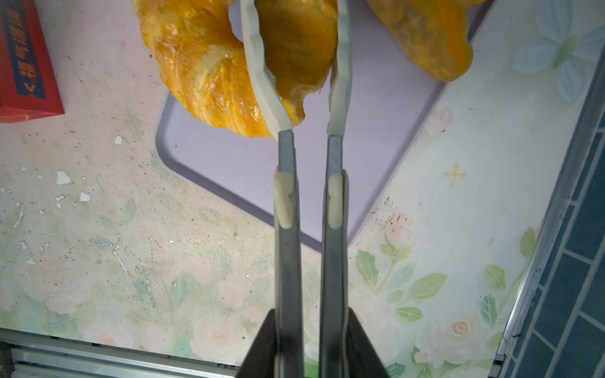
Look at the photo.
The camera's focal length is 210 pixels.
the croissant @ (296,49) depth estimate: 4.8 inches
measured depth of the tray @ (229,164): 10.5 inches
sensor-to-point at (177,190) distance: 11.0 inches
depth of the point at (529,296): 13.2 inches
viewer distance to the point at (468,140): 9.8 inches
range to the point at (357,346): 2.9 inches
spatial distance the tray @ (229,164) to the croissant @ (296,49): 6.9 inches
